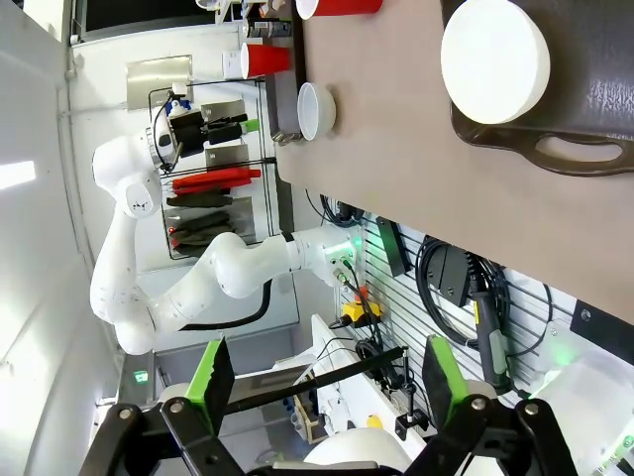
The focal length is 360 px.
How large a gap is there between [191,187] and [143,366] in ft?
7.729

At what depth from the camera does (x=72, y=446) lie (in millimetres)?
2200

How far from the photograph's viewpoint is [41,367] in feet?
6.934

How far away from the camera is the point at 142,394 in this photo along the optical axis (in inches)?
143.56

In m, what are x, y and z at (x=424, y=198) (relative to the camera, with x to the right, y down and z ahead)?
(0.136, -0.063, 0.463)

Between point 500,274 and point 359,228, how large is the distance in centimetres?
48.5

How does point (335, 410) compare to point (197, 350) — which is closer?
point (335, 410)

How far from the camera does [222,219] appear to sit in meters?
4.475

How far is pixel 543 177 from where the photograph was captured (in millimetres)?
283

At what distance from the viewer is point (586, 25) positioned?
0.190 m

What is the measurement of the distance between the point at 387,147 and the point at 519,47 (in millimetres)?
313

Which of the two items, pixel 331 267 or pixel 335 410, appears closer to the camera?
pixel 331 267

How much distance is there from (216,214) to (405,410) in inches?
157.39

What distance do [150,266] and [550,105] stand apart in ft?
15.440

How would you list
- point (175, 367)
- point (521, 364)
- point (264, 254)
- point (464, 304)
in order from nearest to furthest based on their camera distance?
1. point (521, 364)
2. point (464, 304)
3. point (264, 254)
4. point (175, 367)

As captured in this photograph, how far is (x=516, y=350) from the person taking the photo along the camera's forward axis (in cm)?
51.8

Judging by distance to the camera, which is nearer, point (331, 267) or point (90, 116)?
point (331, 267)

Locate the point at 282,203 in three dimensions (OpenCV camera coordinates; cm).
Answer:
(-49.5, -53.0, 447.0)

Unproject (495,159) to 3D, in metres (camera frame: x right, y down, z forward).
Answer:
(0.179, -0.090, 0.335)

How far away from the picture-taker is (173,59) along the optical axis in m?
3.637

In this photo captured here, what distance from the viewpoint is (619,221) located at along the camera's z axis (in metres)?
0.215

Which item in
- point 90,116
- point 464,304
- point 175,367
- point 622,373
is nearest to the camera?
point 622,373

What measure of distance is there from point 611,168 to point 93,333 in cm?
440.2
